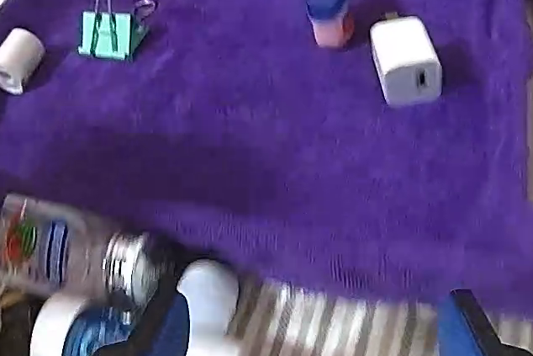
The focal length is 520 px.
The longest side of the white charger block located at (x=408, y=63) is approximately four centimetres.
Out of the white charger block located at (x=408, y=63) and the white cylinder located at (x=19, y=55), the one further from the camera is the white cylinder.
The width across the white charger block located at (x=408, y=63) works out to three centimetres.
